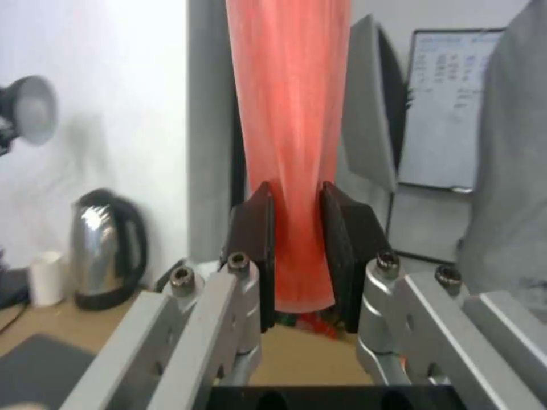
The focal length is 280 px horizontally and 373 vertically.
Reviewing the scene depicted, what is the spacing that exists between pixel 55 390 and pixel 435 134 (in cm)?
249.8

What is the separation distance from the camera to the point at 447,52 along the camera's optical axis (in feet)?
6.85

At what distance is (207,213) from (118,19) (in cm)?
46.4

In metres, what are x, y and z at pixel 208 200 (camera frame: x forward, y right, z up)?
(0.864, -0.208, 0.015)

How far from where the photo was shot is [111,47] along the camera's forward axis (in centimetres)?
75.0

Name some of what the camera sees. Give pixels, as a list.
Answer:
- cup (290,114)

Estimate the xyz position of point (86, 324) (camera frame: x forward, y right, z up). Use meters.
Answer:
(0.701, -0.482, -0.224)

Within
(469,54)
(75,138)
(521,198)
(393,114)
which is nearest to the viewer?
(521,198)

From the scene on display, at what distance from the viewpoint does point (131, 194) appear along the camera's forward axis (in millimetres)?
814

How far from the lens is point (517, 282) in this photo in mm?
737

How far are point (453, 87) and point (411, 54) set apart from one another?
36.5cm

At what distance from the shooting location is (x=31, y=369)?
0.58 meters

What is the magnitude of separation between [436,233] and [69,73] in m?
2.89

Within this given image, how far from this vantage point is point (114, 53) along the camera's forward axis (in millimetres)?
750

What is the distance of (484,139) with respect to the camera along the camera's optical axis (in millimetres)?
822

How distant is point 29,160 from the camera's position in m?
0.90

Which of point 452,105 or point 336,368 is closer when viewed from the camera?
point 336,368

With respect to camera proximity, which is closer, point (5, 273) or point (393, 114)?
point (5, 273)
